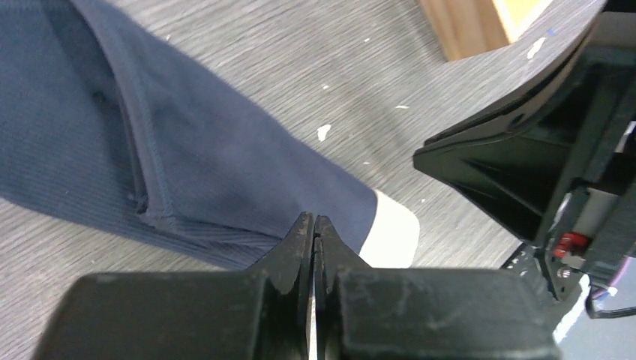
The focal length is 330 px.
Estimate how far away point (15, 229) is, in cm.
13.5
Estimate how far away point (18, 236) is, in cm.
13.5
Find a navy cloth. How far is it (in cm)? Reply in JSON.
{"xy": [144, 155], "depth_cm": 14.4}
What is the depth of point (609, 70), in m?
0.087
